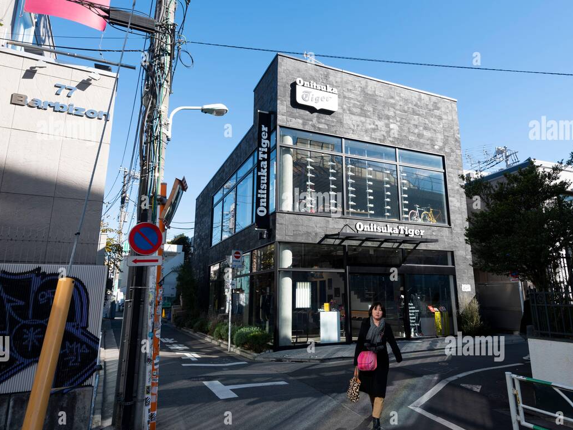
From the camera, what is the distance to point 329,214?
15401mm

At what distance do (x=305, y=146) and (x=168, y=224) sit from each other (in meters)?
10.3

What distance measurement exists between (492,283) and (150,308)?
1890 cm

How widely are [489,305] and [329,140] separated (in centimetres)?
1277

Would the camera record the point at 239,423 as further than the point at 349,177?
No

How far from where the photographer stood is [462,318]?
1620 centimetres

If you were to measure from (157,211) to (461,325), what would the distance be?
15.4 metres

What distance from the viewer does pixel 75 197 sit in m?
7.28

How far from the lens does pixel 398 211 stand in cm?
1680

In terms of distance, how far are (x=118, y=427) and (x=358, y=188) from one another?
13108 mm

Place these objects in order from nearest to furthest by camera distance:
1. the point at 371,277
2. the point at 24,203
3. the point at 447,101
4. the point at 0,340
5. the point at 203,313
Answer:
the point at 0,340, the point at 24,203, the point at 371,277, the point at 447,101, the point at 203,313

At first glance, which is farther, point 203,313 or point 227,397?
point 203,313

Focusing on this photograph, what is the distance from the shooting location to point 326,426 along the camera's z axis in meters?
5.39

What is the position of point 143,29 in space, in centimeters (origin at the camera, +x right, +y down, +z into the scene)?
(-266, -351, 711)

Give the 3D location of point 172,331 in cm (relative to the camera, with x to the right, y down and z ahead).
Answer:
(-761, 787, 2449)

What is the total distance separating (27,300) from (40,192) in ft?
8.00

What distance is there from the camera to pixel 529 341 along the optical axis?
6.50 metres

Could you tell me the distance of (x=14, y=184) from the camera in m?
7.00

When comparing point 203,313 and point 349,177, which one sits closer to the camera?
point 349,177

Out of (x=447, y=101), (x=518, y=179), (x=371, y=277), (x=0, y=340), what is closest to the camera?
(x=0, y=340)

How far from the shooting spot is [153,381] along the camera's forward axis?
17.0 feet

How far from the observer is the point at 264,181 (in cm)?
1541

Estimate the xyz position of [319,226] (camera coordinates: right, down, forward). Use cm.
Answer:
(144, 48, 1511)
